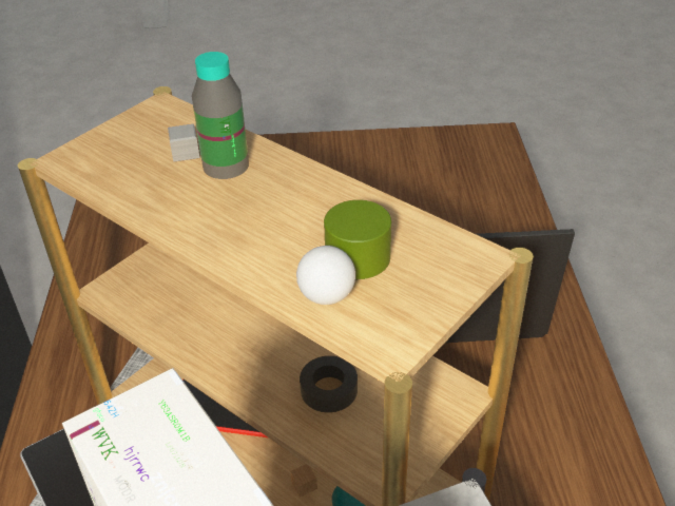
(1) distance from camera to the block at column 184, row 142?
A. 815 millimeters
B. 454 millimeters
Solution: A
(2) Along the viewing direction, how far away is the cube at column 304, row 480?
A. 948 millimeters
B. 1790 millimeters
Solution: A
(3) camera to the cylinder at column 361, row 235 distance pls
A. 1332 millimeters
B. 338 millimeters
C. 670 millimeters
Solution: C
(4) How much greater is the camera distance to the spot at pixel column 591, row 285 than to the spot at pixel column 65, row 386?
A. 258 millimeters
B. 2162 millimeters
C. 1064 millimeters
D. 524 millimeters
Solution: C
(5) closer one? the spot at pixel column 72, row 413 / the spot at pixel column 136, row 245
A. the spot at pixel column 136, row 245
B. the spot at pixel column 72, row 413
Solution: B
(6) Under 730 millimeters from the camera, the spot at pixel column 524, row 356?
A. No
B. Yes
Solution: A
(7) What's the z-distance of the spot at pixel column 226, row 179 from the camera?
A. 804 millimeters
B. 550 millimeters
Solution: A
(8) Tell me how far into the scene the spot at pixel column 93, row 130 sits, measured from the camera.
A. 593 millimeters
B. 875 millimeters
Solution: B
